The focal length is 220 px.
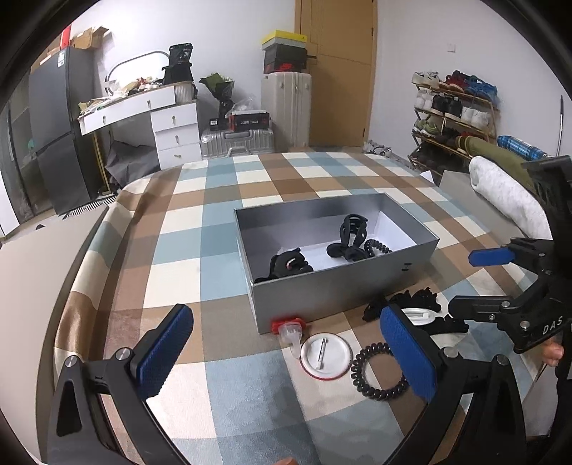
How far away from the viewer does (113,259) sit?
22.2 cm

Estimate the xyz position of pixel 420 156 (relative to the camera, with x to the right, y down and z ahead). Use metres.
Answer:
(1.038, -0.681, 1.372)

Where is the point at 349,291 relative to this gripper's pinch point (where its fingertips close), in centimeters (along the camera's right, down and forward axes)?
(5.2, 0.4, 4.2)

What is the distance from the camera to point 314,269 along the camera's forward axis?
229mm

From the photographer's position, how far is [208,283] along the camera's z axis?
21.2 cm

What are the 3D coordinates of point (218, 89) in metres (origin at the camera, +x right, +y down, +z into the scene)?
(-0.516, -1.187, 1.334)

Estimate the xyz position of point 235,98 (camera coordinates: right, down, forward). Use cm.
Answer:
(-43.3, -124.4, 155.3)

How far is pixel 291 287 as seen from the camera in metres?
0.145

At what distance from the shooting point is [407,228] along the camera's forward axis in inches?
8.56

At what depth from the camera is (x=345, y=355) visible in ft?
0.508

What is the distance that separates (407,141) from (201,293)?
6.986 ft

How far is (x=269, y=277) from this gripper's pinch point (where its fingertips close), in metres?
0.045

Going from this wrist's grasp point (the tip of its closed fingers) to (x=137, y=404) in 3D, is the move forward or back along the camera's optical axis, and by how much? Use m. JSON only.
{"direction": "back", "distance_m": 0.092}

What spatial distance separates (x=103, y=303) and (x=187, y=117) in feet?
4.864

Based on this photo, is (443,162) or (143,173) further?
(143,173)

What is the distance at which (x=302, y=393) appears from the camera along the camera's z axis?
5.26 inches

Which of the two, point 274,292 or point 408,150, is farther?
point 408,150

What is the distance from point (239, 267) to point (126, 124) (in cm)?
208.5

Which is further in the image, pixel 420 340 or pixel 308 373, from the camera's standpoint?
pixel 308 373

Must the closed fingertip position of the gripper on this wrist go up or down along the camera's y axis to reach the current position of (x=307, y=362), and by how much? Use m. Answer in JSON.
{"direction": "down", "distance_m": 0.055}

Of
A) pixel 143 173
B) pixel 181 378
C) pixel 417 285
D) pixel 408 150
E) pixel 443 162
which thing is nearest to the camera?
pixel 181 378

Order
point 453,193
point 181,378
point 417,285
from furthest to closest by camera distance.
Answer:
point 453,193, point 417,285, point 181,378

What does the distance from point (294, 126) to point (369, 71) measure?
126.6 centimetres

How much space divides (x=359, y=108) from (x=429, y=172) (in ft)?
5.511

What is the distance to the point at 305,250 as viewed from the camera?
0.820 feet

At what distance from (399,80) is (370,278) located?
2.257 metres

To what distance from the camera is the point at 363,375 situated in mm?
143
